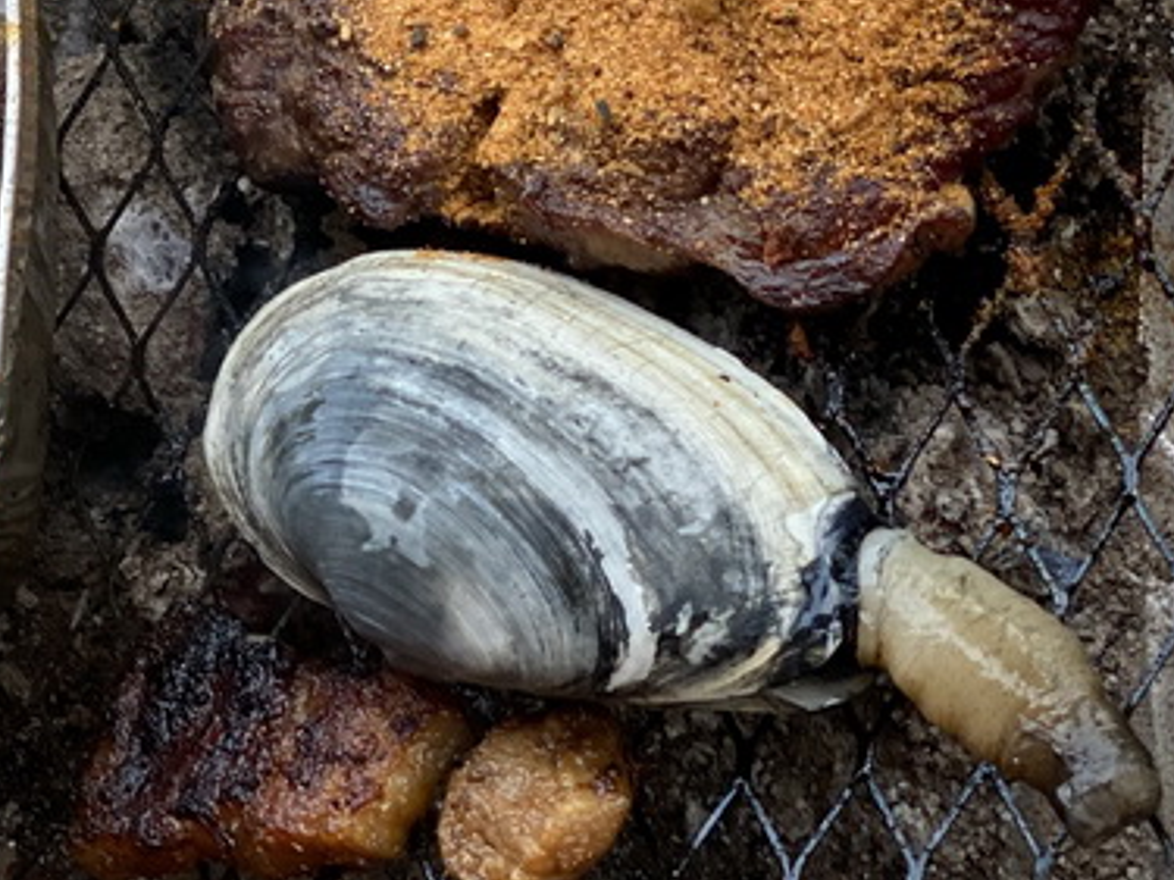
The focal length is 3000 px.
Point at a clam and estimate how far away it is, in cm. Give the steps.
Pixel: (618, 521)
Edge pixels: (226, 361), (1150, 759)
Apparent size = √((1150 - 226)² + (759 - 361)²) = 1006 px
True size ≈ 12.7 cm
Distance from the camera = focal length · true size / apparent size = 3000 · 12.7 / 1006 = 37.9 cm
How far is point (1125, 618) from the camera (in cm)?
40.9
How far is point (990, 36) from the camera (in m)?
0.38
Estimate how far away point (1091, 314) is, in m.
0.42
